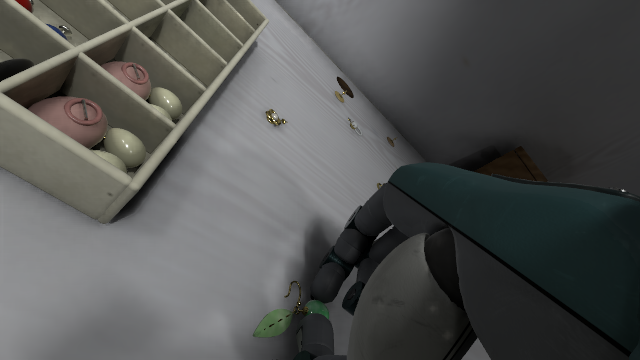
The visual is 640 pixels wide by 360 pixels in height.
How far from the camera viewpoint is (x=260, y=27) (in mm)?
237

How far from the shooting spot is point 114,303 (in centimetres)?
9.8

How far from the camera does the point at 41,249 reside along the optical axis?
3.62 inches

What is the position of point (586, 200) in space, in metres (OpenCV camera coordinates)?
(0.050, 0.004, 0.061)

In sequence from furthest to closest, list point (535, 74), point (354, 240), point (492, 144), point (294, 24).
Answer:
point (492, 144) > point (535, 74) > point (294, 24) > point (354, 240)

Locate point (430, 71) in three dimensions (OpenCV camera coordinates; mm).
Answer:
(153, -150, 449)

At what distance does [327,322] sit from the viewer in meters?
0.14

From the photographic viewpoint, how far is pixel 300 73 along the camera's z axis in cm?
32.2

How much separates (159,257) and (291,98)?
0.19m

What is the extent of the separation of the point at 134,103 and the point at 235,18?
138 millimetres

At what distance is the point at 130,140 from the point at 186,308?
2.45 inches

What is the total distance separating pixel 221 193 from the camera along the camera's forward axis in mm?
156

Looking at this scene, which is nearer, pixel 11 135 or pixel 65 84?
pixel 11 135

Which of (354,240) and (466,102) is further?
(466,102)

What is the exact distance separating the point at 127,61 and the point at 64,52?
4.1 centimetres

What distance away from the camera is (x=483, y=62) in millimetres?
441

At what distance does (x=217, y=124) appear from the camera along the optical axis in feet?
0.59

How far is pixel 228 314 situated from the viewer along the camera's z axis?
0.410 ft

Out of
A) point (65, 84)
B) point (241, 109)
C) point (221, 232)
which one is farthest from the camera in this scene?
point (241, 109)

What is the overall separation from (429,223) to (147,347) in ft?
0.30

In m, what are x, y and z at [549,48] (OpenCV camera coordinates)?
(0.303, -0.174, 0.429)

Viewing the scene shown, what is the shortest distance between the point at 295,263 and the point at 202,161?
0.07 m

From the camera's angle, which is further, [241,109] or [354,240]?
[241,109]
